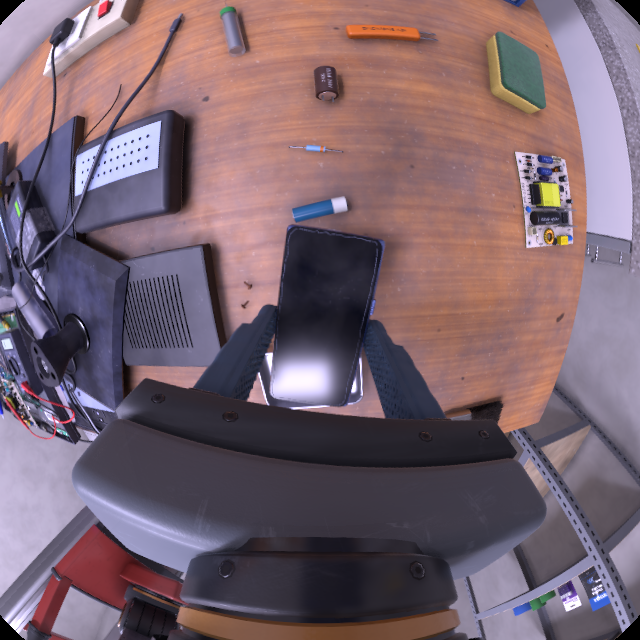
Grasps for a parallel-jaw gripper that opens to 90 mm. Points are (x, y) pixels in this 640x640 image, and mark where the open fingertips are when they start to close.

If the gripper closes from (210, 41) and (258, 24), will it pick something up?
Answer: Yes

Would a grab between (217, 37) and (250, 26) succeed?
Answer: Yes

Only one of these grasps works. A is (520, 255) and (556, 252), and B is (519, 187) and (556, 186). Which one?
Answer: B

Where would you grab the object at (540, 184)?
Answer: [[516, 189], [558, 182]]

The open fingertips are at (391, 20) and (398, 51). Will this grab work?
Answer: Yes

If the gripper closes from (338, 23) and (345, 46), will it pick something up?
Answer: No

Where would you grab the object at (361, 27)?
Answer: [[385, 23], [394, 46]]

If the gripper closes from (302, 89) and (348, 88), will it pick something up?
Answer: Yes

